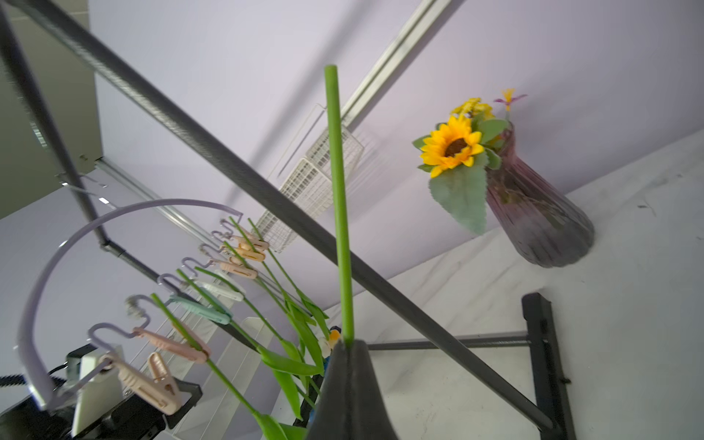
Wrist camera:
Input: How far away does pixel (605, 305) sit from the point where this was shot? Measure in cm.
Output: Pixel (605, 305) sits about 31.0 centimeters away.
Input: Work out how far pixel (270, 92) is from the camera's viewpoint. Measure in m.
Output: Somewhere near 0.524 meters.
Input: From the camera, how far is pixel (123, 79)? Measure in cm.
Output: The depth is 15.8 centimeters.
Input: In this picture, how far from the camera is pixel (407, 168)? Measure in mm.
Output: It's roughly 544 millimeters from the lens.
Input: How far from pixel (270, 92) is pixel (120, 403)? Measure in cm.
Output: About 52.4 centimeters.
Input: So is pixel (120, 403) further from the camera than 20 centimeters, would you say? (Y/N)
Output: Y
